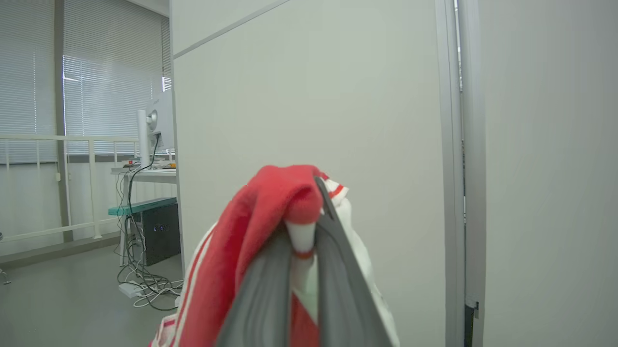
The spot at (431, 150) from the spot at (101, 72), distance, in feet? Answer in a sentence. Answer: The distance separating the spot at (431, 150) and the spot at (101, 72) is roughly 9.7 ft.
How far is the spot at (108, 30) from the spot at (126, 283), in feet? Answer in a sentence. Answer: As the crow flies, the spot at (108, 30) to the spot at (126, 283) is 7.7 ft.
What's the distance to the spot at (431, 150) from the camera position, in feet? Answer in a sentence. Answer: In camera coordinates, the spot at (431, 150) has a depth of 1.7 ft.
Please verify whether the lens is less than 2 ft from the spot at (471, 189). Answer: Yes
The spot at (83, 237) is how far from the camera, in feet? Answer in a sentence. Answer: From the viewpoint of this photo, the spot at (83, 237) is 8.2 ft away.
The spot at (126, 283) — depth, in feet? Answer in a sentence. Answer: Seen from the camera, the spot at (126, 283) lies at a depth of 5.4 ft.
